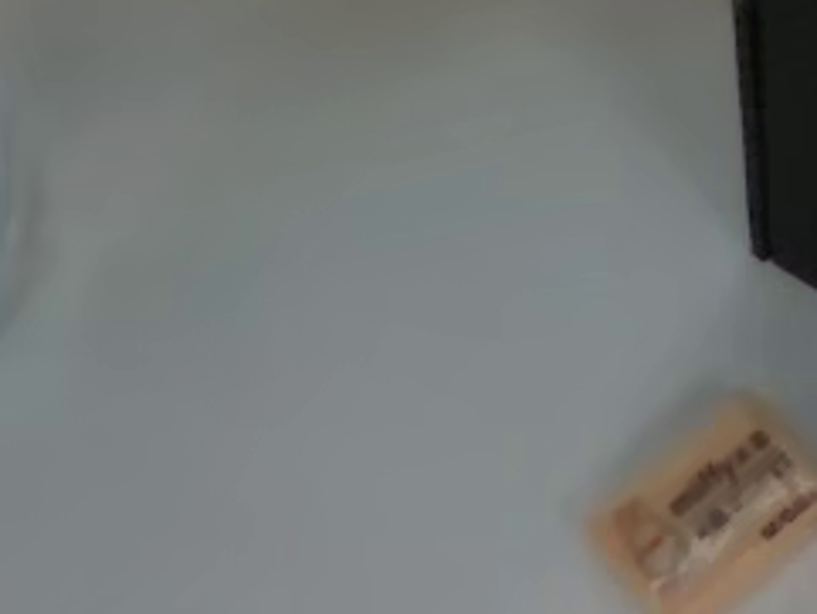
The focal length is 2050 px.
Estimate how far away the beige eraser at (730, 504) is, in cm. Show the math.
Real size ≈ 3.3 cm
Edge pixels: (630, 588), (802, 445)
Apparent size = √((802 - 630)² + (588 - 445)²) = 224 px
Depth = focal length × real size / apparent size = 2050 × 3.3 / 224 = 30.2 cm
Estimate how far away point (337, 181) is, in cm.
33.7
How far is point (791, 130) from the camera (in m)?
0.265
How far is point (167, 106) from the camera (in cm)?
34.7
